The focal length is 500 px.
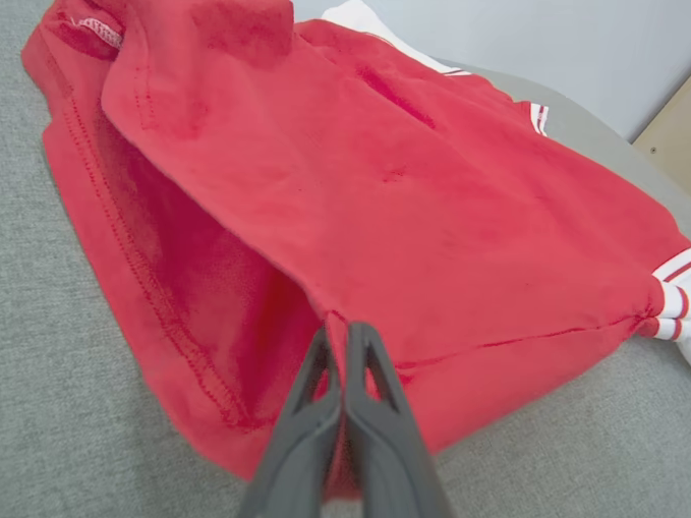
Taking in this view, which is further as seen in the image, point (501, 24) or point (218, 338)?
point (501, 24)

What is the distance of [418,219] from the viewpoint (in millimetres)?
257

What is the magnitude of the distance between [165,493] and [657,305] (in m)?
0.301

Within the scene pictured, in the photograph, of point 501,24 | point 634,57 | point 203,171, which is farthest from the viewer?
point 634,57

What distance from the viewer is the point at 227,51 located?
260 millimetres

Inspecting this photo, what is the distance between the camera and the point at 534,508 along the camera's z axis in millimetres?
185

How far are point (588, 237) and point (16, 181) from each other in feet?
1.017

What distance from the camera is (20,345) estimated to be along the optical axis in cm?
14.0

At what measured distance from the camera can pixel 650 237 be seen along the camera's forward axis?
0.348m

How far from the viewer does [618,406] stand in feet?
0.826

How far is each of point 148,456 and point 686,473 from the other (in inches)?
10.66

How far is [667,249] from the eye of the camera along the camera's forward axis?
346 mm

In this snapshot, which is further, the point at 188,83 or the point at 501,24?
the point at 501,24

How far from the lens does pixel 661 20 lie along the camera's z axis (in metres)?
0.946

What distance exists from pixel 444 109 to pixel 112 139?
0.221 m

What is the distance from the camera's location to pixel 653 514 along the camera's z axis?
21.9 centimetres

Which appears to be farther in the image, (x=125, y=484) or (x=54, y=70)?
(x=54, y=70)

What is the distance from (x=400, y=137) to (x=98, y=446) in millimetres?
227

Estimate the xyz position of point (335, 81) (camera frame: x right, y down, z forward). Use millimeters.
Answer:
(-6, -104, 308)

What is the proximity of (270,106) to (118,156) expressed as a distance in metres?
0.082

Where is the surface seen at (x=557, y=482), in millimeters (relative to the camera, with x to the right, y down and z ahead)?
(90, 94, 198)

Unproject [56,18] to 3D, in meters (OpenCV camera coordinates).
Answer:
(-0.137, -0.114, 0.244)

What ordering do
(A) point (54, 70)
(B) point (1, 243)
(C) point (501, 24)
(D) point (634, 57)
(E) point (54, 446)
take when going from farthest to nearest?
(D) point (634, 57), (C) point (501, 24), (A) point (54, 70), (B) point (1, 243), (E) point (54, 446)
